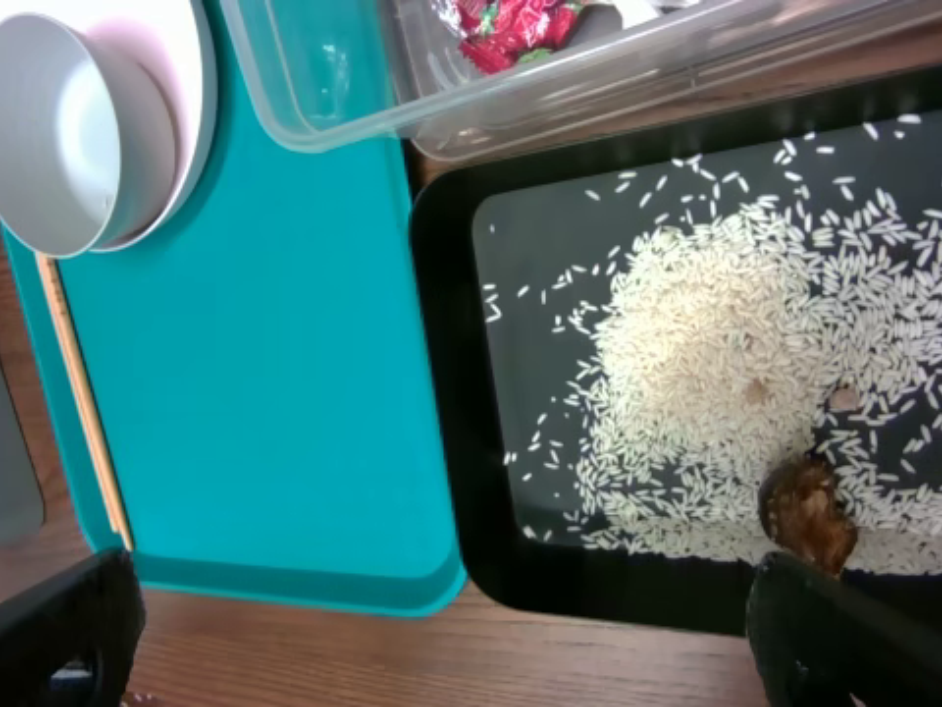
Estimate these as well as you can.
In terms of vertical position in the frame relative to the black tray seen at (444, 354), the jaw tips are further down.
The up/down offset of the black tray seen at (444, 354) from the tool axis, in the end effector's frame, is 4.9 cm down.
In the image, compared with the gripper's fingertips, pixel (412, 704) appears lower.
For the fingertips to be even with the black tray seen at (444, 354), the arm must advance 18.7 cm.
